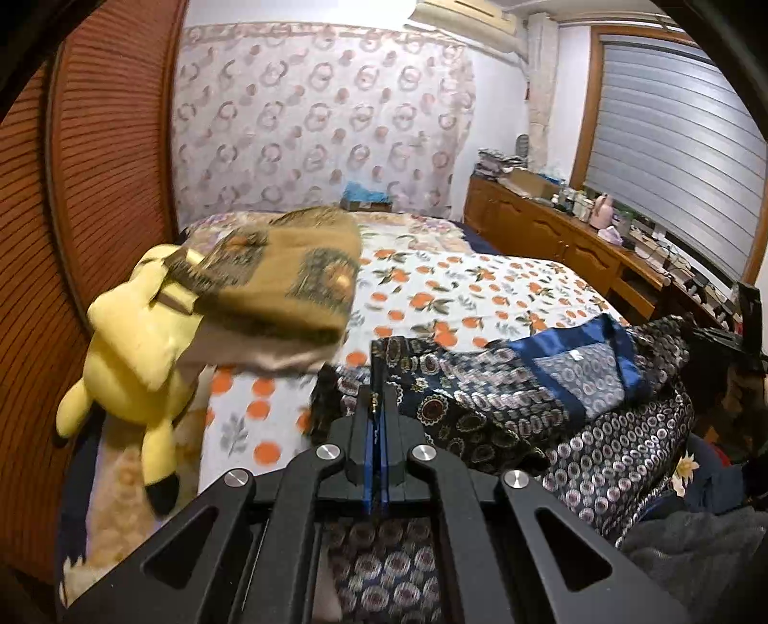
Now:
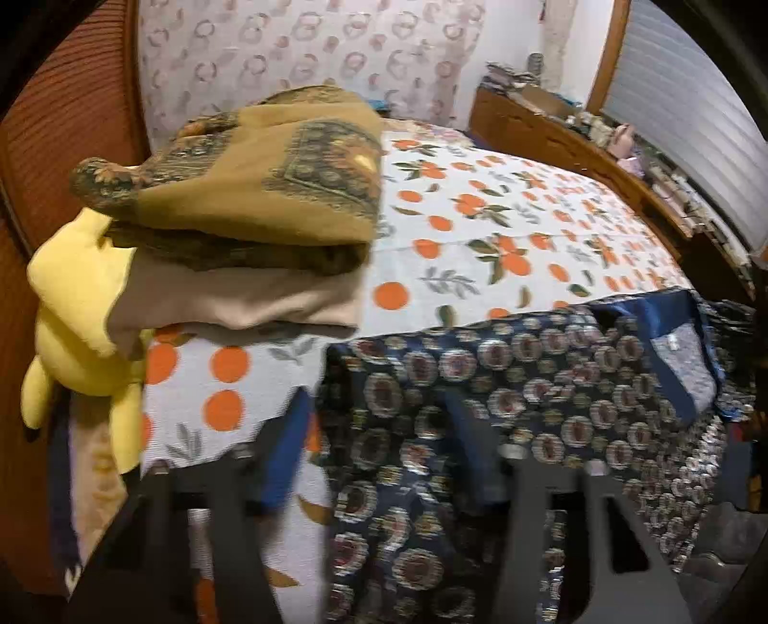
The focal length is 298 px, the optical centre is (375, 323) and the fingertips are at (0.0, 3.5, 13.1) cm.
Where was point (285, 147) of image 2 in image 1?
[298, 269]
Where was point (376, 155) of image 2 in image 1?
[352, 273]
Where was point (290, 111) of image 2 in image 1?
[301, 236]
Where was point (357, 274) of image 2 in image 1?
[337, 345]
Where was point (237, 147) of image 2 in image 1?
[268, 261]
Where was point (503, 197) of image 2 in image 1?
[450, 291]
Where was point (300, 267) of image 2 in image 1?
[305, 339]
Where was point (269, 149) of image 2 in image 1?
[288, 268]
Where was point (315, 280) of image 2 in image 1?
[313, 346]
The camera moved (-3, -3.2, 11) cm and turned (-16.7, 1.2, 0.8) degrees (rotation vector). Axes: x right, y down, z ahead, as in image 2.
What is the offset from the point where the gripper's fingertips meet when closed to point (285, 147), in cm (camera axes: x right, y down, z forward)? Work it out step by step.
Same point in image 1: (298, 269)
Lens distortion: too large to triangulate
Depth ≈ 13.9 cm
Right of the camera ≈ -5.0 cm
Down from the camera ≈ -9.8 cm
Offset = (right, down, depth) − fingertips = (-5.0, -9.8, 13.9) − (0.0, 3.5, 13.1) = (-5.0, -13.3, 0.8) cm
Between the fingers? no
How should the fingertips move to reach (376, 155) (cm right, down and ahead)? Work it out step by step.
Same point in image 1: (352, 273)
Lens distortion: large, but it has little effect on this depth
Corrected for the turn = (352, 273) rotated by (16.7, -1.2, -0.8) degrees = (342, 176)
Disparity in x = 342 − 376 = -34 px
Pixels from centre = 342 − 375 = -33 px
Depth = (focal length × move right − pixels from centre × move ahead) ÷ disparity = (298 × (-3) − (-33) × 11) ÷ (-34) = (-894 − (-363)) ÷ (-34) = -531 ÷ (-34) = 15.6 cm
Right of the camera ≈ 0.0 cm
Down from the camera ≈ -10.0 cm
Offset = (right, down, depth) − fingertips = (0.0, -10.0, 15.6) − (0.0, 3.5, 13.1) = (0.0, -13.5, 2.5) cm
Between the fingers? no
